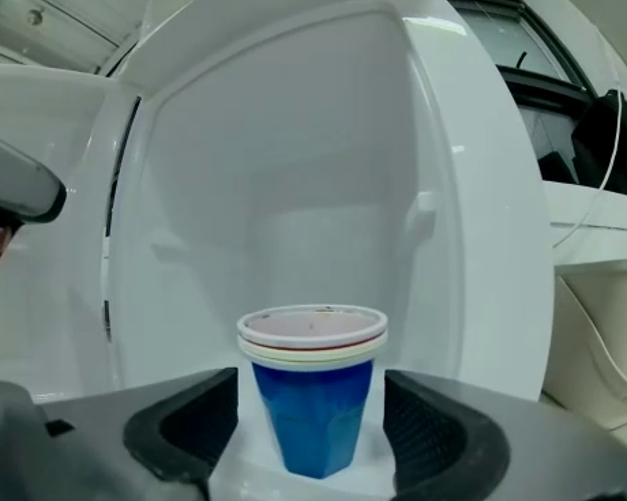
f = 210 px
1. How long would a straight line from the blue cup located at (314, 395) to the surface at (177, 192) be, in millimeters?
233
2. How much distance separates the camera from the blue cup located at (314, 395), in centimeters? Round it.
6
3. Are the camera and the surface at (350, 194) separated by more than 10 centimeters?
yep
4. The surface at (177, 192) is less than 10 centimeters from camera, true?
nope
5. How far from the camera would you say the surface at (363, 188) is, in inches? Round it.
9
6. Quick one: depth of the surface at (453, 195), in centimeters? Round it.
20
